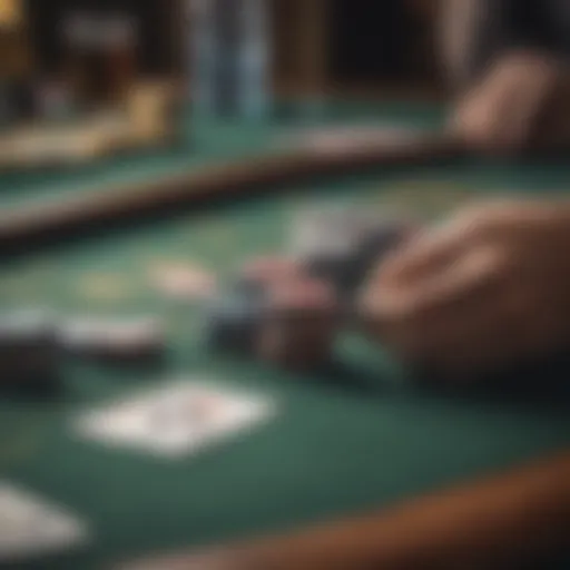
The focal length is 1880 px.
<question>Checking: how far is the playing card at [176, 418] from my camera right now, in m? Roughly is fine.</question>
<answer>0.86 m</answer>
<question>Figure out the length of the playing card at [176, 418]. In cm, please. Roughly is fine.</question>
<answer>9 cm</answer>
